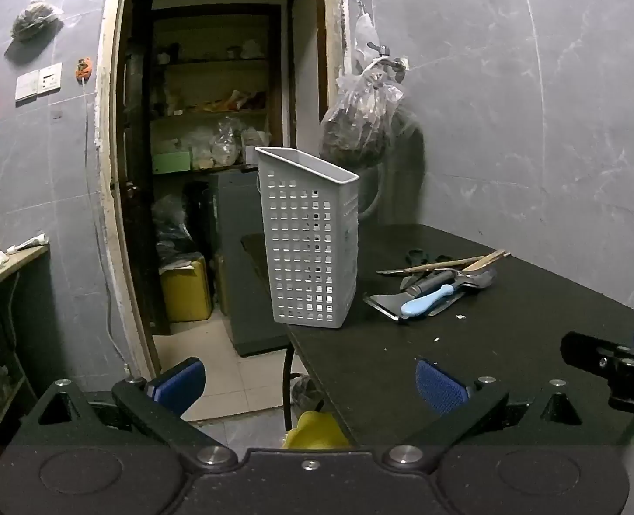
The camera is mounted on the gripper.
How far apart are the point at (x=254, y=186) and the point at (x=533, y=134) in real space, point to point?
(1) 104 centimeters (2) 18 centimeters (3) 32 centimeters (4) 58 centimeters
1
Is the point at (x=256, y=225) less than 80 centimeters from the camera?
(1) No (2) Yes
1
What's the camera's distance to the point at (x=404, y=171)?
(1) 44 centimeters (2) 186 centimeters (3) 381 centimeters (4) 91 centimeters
4
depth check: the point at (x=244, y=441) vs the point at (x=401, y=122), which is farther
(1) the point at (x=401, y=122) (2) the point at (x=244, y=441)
2
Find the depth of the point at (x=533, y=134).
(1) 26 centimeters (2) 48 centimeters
2
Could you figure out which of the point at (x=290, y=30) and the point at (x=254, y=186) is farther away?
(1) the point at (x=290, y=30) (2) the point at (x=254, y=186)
1
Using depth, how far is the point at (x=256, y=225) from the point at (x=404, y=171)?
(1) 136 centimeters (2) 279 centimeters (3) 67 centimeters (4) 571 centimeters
3
